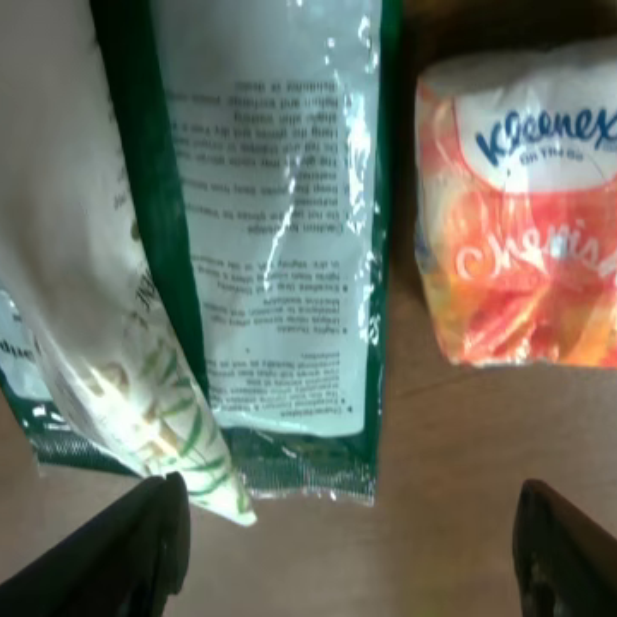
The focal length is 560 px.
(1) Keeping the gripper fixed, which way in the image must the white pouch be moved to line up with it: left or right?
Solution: right
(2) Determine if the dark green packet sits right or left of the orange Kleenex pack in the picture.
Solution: left
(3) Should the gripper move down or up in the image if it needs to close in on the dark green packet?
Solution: up
